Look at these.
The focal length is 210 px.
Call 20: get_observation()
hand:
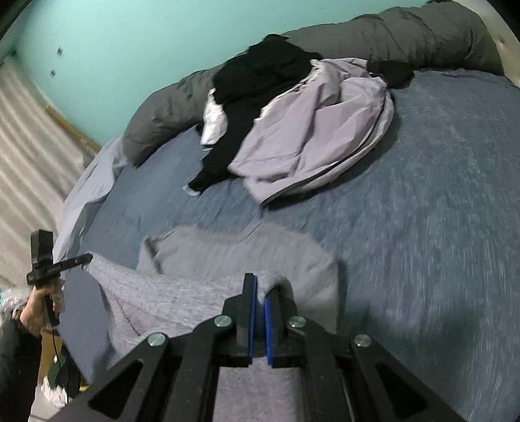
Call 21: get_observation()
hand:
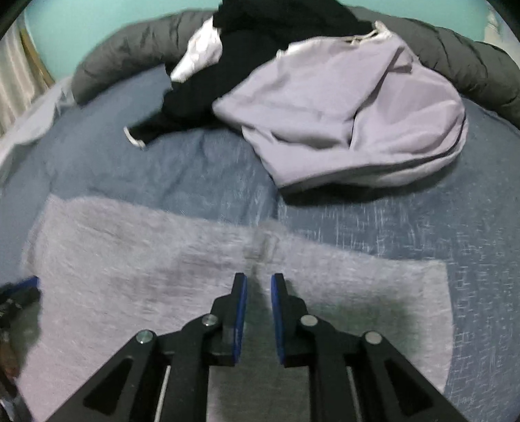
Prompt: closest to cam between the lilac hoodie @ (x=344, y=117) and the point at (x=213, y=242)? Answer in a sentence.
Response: Measured from the camera, the closer of the lilac hoodie @ (x=344, y=117) and the point at (x=213, y=242) is the point at (x=213, y=242).

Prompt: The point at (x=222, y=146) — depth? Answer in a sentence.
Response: The photo places the point at (x=222, y=146) at a depth of 0.230 m.

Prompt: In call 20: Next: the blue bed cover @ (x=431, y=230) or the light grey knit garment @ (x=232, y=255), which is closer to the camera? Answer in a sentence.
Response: Between the blue bed cover @ (x=431, y=230) and the light grey knit garment @ (x=232, y=255), the one closer to the camera is the blue bed cover.

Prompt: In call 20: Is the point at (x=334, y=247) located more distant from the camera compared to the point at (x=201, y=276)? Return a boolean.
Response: false

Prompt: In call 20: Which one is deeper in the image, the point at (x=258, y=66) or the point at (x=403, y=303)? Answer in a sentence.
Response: Comparing how far the point at (x=403, y=303) and the point at (x=258, y=66) are from the camera, the farther is the point at (x=258, y=66).

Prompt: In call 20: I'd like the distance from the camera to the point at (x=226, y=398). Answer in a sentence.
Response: The point at (x=226, y=398) is at a depth of 0.203 m.

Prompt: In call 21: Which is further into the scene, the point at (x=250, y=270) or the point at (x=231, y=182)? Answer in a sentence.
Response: Of the point at (x=250, y=270) and the point at (x=231, y=182), the one sitting further away is the point at (x=231, y=182).

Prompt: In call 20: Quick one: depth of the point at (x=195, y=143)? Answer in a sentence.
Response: From where the picture was taken, the point at (x=195, y=143) is about 0.739 m away.

